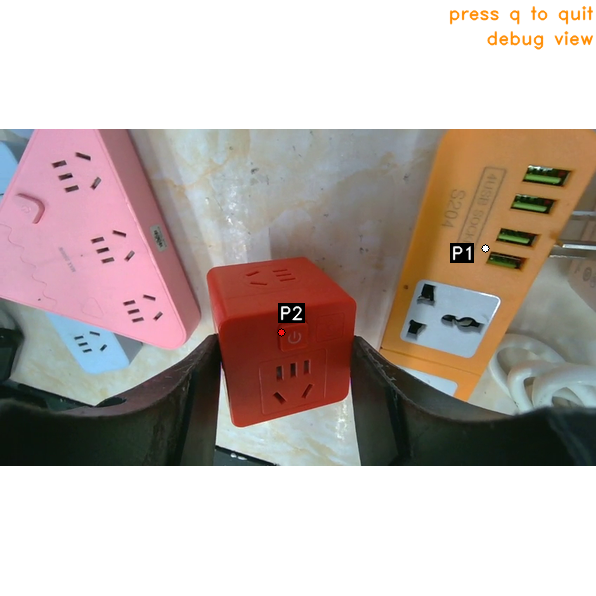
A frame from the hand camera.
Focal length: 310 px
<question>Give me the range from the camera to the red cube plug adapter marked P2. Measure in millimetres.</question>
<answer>approx. 122 millimeters</answer>
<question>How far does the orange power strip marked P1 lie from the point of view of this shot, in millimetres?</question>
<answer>approx. 118 millimeters</answer>
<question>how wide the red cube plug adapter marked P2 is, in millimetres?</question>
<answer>approx. 56 millimeters</answer>
